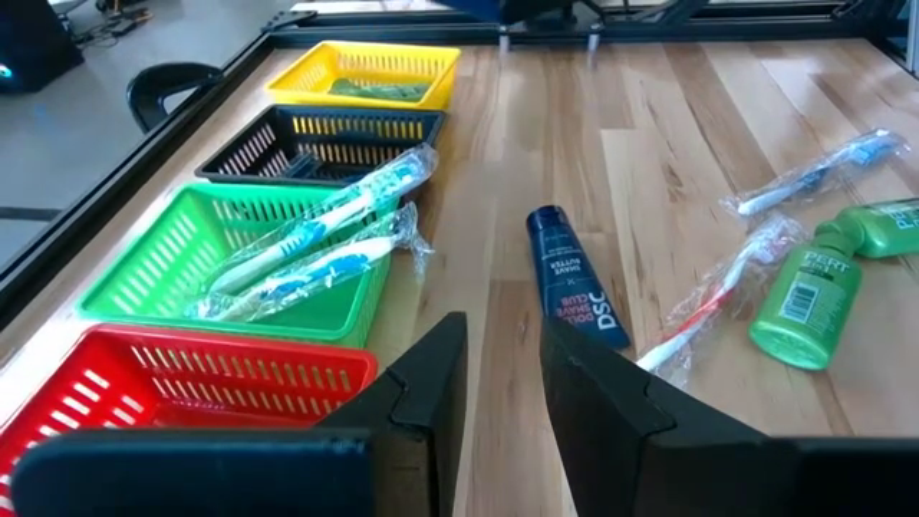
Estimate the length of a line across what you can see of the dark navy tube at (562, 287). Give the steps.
True size ≈ 3.6 cm
Edges: (541, 299), (593, 272)
Size in pixels = √((593 - 541)² + (299 - 272)²) = 59 px
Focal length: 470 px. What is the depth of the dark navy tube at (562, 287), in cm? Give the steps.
Depth = focal length · true size / size in pixels = 470 · 3.6 / 59 = 28.7 cm
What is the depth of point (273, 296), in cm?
25.5
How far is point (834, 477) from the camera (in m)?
0.04
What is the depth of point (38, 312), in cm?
31.5
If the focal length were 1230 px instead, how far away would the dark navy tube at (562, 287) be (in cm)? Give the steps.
Depth = focal length · true size / size in pixels = 1230 · 3.6 / 59 = 75.1 cm
